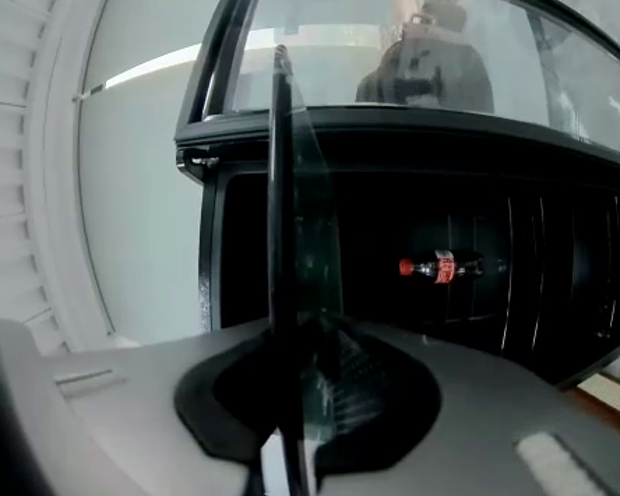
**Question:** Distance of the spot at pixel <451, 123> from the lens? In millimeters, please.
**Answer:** roughly 143 millimeters

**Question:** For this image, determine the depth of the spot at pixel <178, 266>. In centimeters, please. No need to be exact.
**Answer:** roughly 93 centimeters

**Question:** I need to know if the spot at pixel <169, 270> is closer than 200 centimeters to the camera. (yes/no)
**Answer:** yes

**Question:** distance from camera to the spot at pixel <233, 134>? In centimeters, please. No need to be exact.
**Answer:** roughly 17 centimeters

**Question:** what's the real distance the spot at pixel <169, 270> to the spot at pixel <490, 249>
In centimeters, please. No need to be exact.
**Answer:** roughly 127 centimeters

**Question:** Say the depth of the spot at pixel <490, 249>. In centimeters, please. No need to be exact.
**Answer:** roughly 46 centimeters

